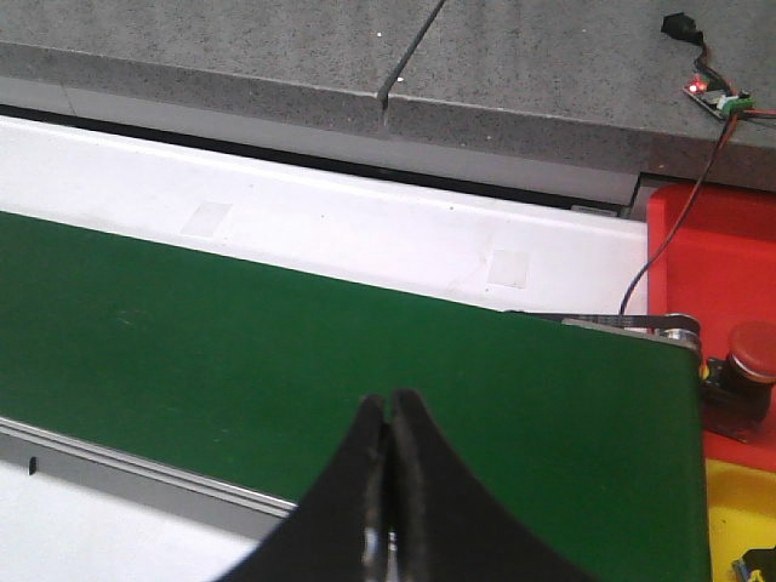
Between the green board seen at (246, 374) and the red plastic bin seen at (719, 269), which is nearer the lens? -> The green board
